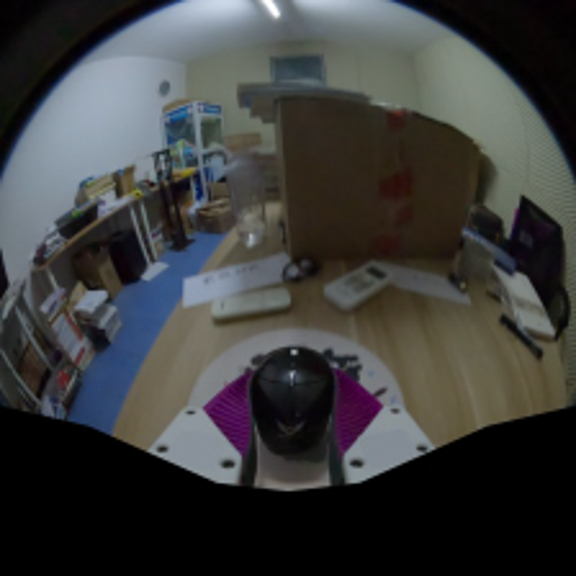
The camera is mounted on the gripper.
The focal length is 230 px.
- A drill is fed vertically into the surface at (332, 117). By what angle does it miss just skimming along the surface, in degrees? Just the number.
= 2
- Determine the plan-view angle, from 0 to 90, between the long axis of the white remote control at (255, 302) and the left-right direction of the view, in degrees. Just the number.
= 11
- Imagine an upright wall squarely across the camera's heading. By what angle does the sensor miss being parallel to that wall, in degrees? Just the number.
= 36
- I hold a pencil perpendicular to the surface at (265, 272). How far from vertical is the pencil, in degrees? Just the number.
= 1
